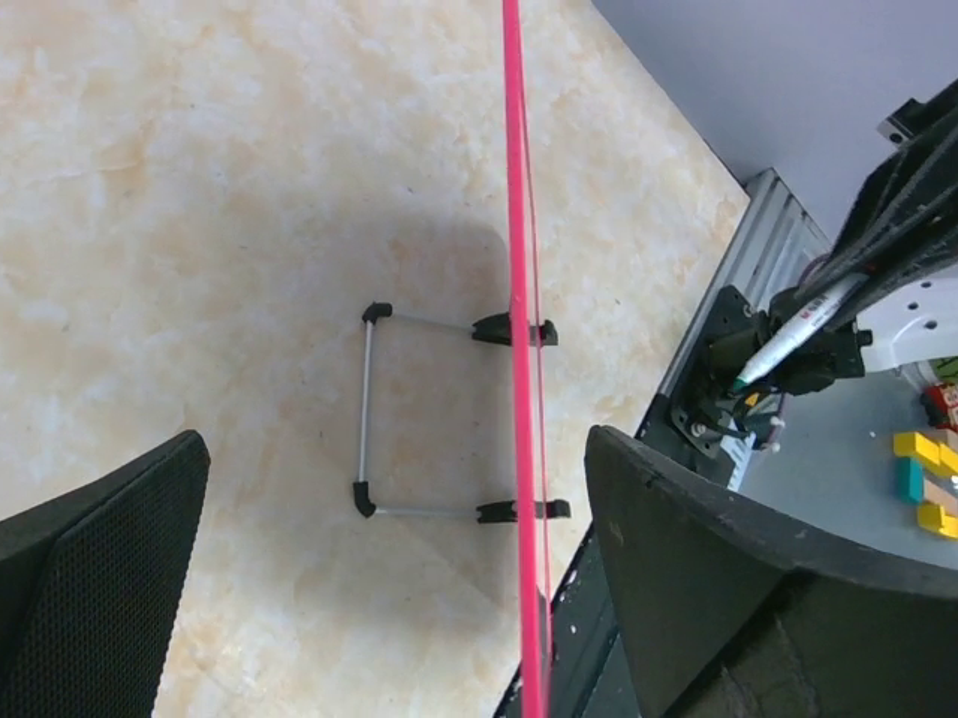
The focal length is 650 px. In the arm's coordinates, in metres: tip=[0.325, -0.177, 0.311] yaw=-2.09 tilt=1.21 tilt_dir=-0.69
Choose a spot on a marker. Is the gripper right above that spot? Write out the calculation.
Marker: at (824, 305)
Going straight down, the gripper lands at: (198, 517)
Offset right in the image: about 0.223 m
Offset up in the image: about 0.083 m
Image right, in the arm's axes = (cos(yaw), sin(yaw)) = (cos(-2.09), sin(-2.09)) = (-0.496, -0.868)
Image up, in the arm's axes = (-sin(yaw), cos(yaw)) = (0.868, -0.496)
Move = offset right * image right + offset up * image up = 0.223 * (-0.496, -0.868) + 0.083 * (0.868, -0.496) = (-0.039, -0.235) m
Goal = tip + move = (0.325, -0.177) + (-0.039, -0.235) = (0.286, -0.412) m
Length of the move = sqrt((-0.039)^2 + (-0.235)^2) = 0.238 m
Lined up (within 0.02 m)? 0.238 >= 0.02, so no
